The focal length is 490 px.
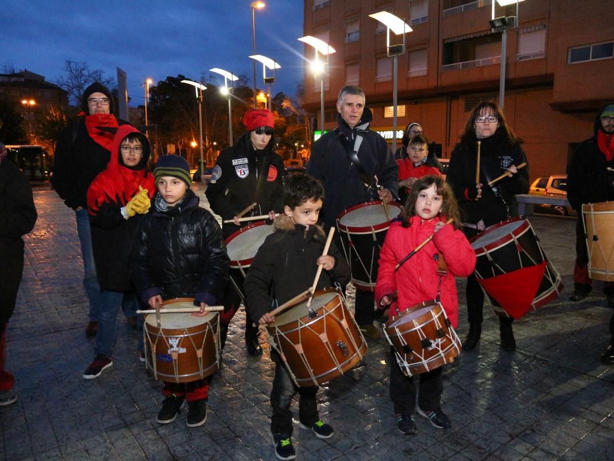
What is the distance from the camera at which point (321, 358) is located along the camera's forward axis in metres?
2.66

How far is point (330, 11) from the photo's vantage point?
34664 millimetres

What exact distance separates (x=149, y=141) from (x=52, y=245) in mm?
6923

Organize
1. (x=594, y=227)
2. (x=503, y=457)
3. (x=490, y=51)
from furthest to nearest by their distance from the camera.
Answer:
(x=490, y=51) → (x=594, y=227) → (x=503, y=457)

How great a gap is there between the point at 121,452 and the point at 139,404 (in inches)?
24.0

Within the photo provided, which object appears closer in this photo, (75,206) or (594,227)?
(594,227)

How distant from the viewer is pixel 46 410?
351cm

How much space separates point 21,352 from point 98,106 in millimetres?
2372

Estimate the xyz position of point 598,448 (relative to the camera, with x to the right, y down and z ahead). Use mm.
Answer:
(1760, 1313, 2908)

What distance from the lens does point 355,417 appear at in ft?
10.9

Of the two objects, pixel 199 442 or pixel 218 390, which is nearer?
pixel 199 442

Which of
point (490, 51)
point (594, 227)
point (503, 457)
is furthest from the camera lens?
point (490, 51)

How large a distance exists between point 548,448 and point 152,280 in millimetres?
2672

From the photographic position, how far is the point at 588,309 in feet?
17.7

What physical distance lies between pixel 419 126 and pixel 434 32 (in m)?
24.4

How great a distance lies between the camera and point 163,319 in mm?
2979

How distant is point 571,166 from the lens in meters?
5.54

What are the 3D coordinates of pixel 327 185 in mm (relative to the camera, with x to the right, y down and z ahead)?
(200, -428, 4665)

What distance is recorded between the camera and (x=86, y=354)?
4502 millimetres

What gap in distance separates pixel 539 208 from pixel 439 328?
12743 mm

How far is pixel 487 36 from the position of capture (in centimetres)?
2707

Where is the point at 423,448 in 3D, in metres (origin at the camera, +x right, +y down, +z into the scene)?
(0.71, 1.33, 2.97)

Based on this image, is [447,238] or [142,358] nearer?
[447,238]
